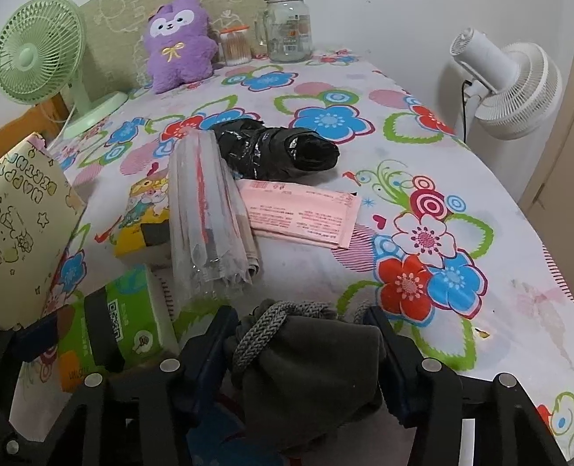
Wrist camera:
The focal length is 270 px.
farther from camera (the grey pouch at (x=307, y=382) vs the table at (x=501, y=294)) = table
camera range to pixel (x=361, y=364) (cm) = 7.3
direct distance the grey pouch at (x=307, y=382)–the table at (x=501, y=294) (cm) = 12.3
